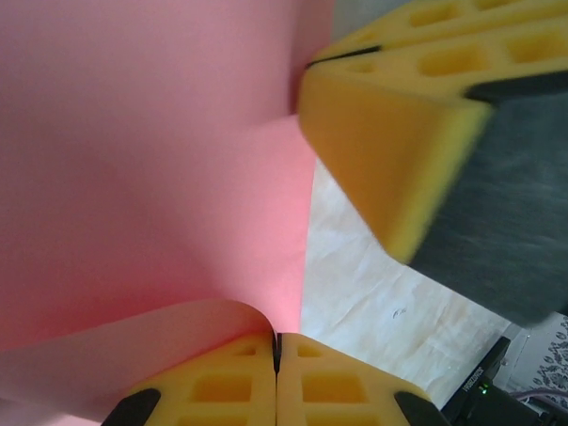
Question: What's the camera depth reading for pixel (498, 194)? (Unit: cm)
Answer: 5.8 centimetres.

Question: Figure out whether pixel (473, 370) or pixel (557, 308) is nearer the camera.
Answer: Pixel (557, 308).

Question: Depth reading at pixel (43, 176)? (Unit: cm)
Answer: 6.2 centimetres.

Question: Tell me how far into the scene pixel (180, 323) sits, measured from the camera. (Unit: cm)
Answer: 7.6 centimetres.

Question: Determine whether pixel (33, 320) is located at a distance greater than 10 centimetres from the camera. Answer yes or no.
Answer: No.

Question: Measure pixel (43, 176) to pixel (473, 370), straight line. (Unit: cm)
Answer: 47.8 centimetres.

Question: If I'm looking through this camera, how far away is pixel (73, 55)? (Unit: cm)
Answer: 5.9 centimetres.

